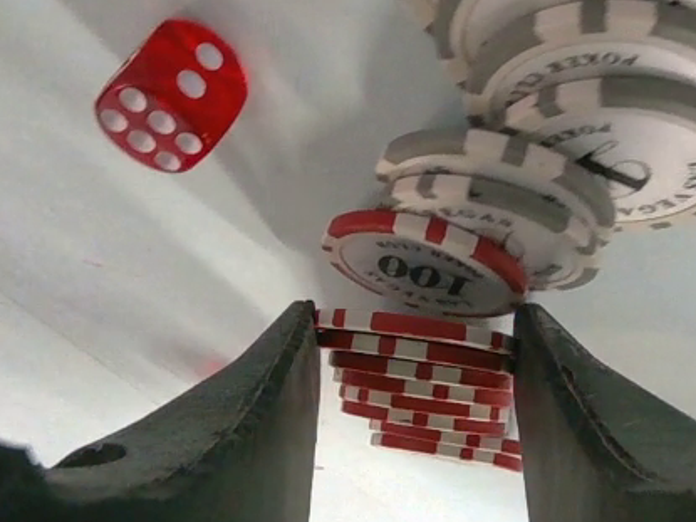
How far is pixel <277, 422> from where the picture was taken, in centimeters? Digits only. 8.9
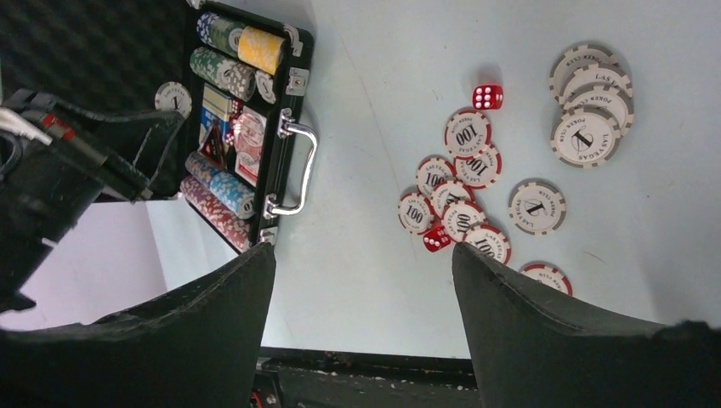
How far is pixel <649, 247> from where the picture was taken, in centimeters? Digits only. 22.9
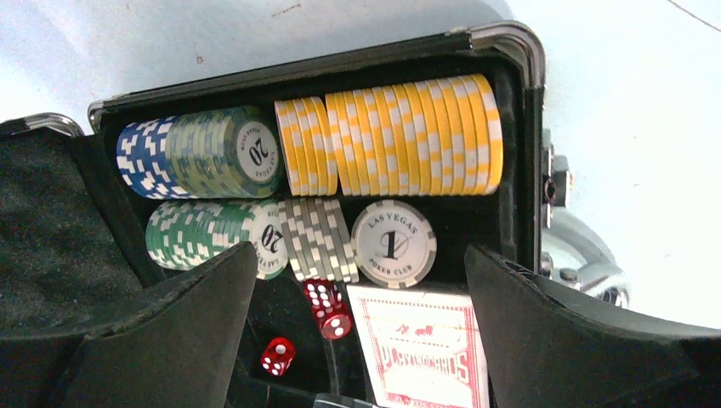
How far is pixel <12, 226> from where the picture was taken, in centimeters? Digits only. 17.3
